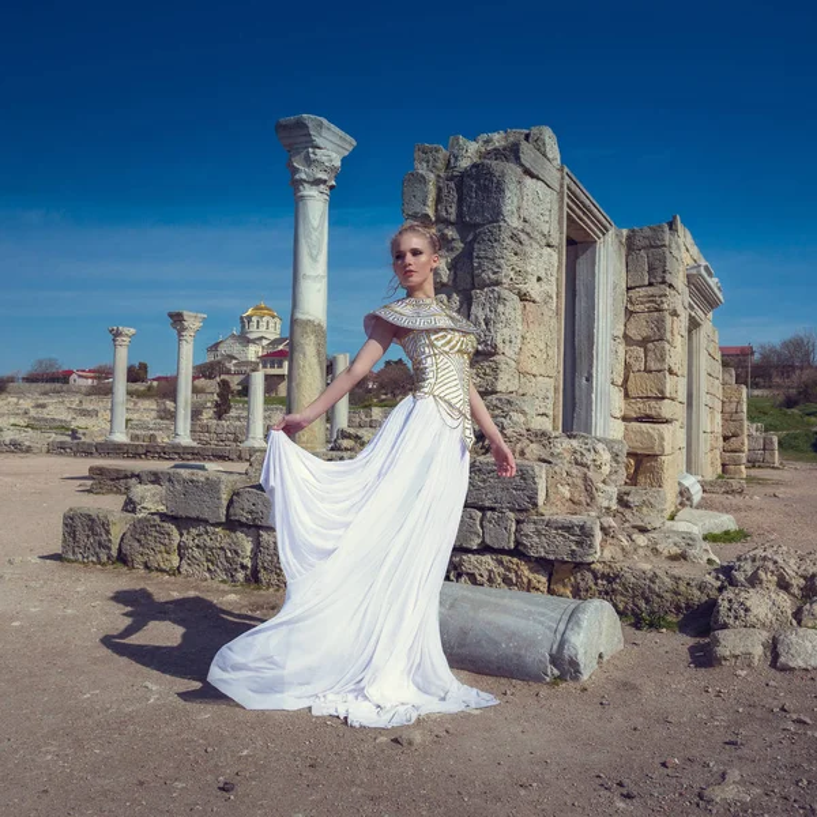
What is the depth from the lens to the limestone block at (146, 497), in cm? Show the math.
Edges: (122, 508), (165, 508)
Real span across the line of sight ≈ 38.5 cm
Span in the image = 165 − 122 = 43 px
Focal length ≈ 770 px
Distance from the camera = focal length × real span ÷ span in the image = 770 × 38.5 ÷ 43 = 689.4 cm
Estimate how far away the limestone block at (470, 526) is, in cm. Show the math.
Edges: (476, 509), (467, 550)
Real span across the line of sight ≈ 26.7 cm
Span in the image = √((476 − 467)² + (550 − 509)²) = 42 px
Distance from the camera = focal length × real span ÷ span in the image = 770 × 26.7 ÷ 42 = 489.5 cm
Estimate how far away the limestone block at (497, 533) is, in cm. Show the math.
Edges: (498, 511), (498, 550)
Real span across the line of sight ≈ 24.5 cm
Span in the image = 550 − 511 = 39 px
Distance from the camera = focal length × real span ÷ span in the image = 770 × 24.5 ÷ 39 = 483.7 cm
